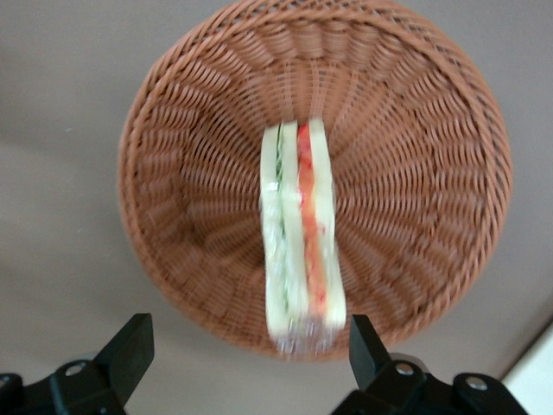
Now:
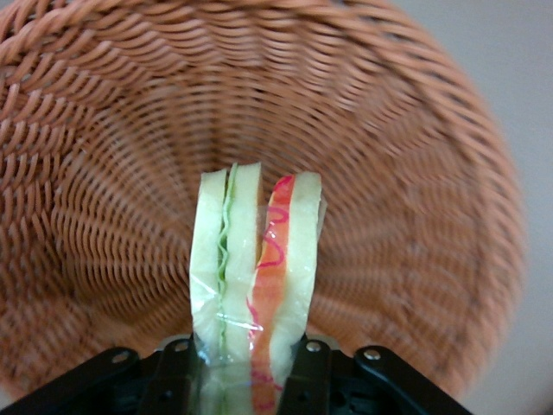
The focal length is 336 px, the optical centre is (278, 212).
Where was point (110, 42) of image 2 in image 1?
[232, 51]
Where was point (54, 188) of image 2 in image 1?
[184, 153]
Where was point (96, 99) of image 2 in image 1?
[215, 89]
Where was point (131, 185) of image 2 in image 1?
[235, 147]
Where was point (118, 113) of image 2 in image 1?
[227, 98]
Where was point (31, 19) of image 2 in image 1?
[196, 42]
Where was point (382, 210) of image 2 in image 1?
[411, 150]
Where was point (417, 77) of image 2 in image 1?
[427, 51]
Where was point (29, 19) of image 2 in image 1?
[195, 43]
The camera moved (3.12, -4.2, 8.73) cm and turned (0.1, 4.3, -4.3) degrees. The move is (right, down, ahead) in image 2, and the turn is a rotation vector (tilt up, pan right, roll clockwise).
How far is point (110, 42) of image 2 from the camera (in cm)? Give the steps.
In image 1: (232, 51)
Lens distortion: small
With the camera's turn undone = (232, 51) rotated by (-0.1, -4.3, 4.3) degrees = (218, 46)
Disparity in x = 218 - 110 = 108 px
Pixels from centre = 218 - 278 = -60 px
Depth = (focal length × move right - pixels from centre × move ahead) / disparity = (336 × 3.12 - (-60) × 8.73) / 108 = (1048.32 - (-523.8)) / 108 = 1572.12 / 108 = 14.6 cm
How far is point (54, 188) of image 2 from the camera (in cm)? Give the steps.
In image 1: (184, 153)
Lens distortion: small
With the camera's turn undone = (184, 153) rotated by (-0.1, -4.3, 4.3) degrees = (161, 144)
Disparity in x = 161 - 54 = 107 px
Pixels from centre = 161 - 278 = -117 px
Depth = (focal length × move right - pixels from centre × move ahead) / disparity = (336 × 3.12 - (-117) × 8.73) / 107 = (1048.32 - (-1021.41)) / 107 = 2069.73 / 107 = 19.3 cm
